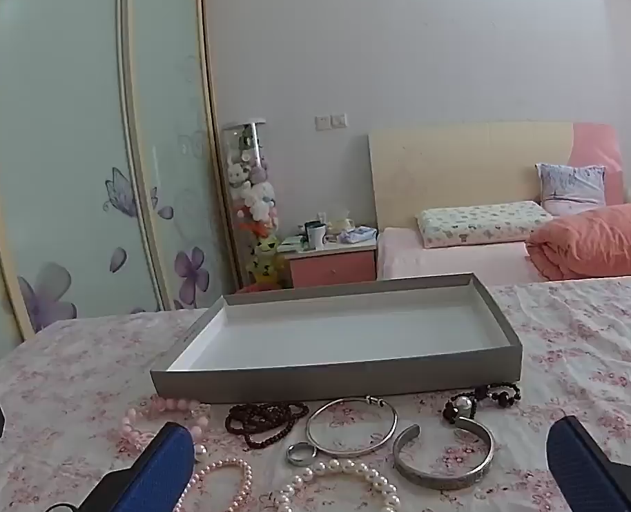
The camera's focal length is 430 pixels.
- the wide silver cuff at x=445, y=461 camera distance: 0.24 m.
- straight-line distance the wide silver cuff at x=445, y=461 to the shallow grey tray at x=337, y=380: 0.11 m.
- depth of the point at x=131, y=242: 1.58 m.
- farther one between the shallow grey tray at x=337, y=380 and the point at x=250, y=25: The point at x=250, y=25.
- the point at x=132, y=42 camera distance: 1.51 m.
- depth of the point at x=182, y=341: 0.43 m.
